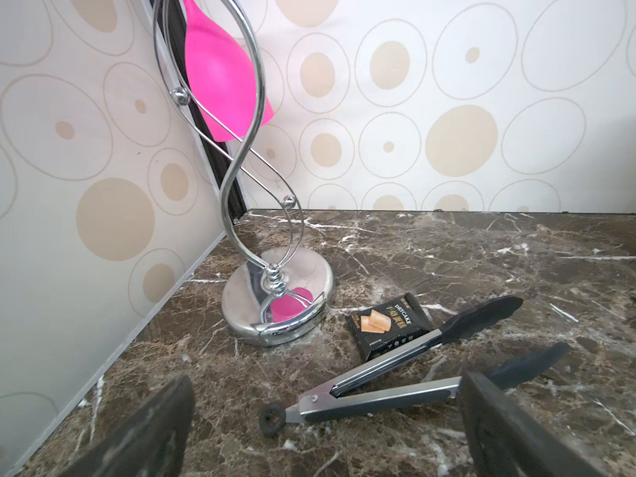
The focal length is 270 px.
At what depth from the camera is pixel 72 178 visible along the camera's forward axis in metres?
0.32

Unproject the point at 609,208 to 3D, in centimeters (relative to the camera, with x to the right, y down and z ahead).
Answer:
(46.1, -4.5, 40.6)

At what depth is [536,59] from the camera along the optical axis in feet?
1.13

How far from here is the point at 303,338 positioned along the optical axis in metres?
0.29

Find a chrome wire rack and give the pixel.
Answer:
[278, 296]

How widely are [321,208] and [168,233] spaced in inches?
10.94

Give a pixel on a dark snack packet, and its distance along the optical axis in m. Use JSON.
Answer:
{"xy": [389, 326], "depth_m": 0.271}

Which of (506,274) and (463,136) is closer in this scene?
(506,274)

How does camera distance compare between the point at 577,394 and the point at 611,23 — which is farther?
the point at 611,23

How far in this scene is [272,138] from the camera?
50.2cm

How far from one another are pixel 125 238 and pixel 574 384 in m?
0.52

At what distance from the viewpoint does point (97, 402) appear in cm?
27.4

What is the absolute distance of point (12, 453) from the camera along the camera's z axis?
0.27 m

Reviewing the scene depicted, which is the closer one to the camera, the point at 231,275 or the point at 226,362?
the point at 226,362

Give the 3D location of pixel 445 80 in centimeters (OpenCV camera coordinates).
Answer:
(18.7, -21.6, 38.4)

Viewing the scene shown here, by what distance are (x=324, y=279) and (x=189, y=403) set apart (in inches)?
9.76

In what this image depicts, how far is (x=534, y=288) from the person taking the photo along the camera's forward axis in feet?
0.97

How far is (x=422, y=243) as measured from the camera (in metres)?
0.39

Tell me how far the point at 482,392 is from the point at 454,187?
0.44 meters
